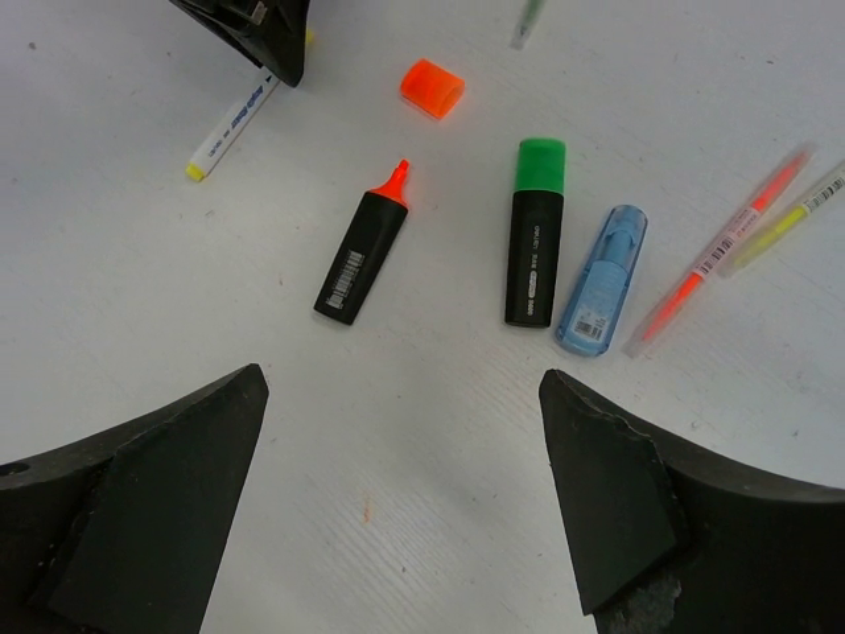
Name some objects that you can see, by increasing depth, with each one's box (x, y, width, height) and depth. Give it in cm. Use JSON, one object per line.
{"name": "blue highlighter", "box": [556, 205, 92, 152], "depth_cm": 26.1}
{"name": "orange pen", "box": [626, 144, 189, 213], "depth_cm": 26.7}
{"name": "yellow pen", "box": [720, 162, 125, 115], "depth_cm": 27.1}
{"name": "black green highlighter", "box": [504, 139, 62, 189], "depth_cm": 27.7}
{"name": "black orange highlighter", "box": [314, 160, 97, 165], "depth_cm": 28.6}
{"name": "orange highlighter cap", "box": [371, 160, 40, 47], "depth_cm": 29.3}
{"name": "orange highlighter cap", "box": [400, 59, 65, 60], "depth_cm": 30.6}
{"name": "white yellow marker", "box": [185, 29, 128, 153], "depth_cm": 32.9}

